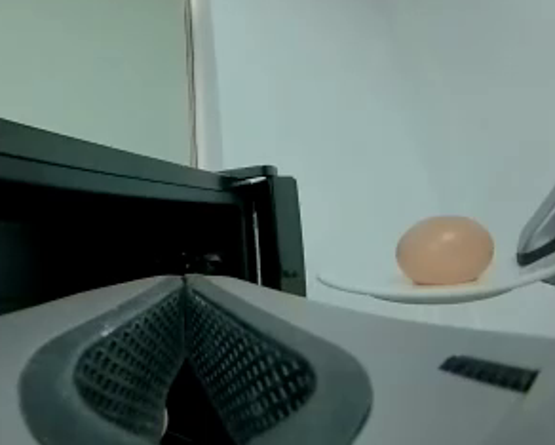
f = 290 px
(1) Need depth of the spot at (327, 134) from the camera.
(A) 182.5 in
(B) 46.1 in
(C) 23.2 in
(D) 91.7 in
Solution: B
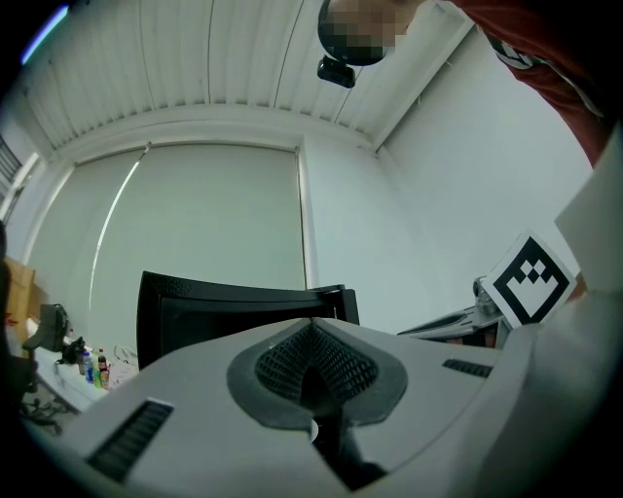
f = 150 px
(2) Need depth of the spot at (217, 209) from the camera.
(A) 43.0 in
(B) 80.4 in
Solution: A
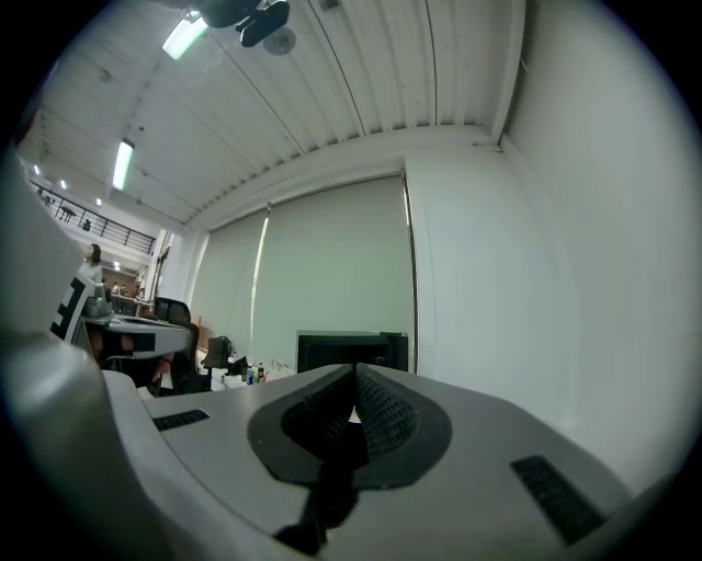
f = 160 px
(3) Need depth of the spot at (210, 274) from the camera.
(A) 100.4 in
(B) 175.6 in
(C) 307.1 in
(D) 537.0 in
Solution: A
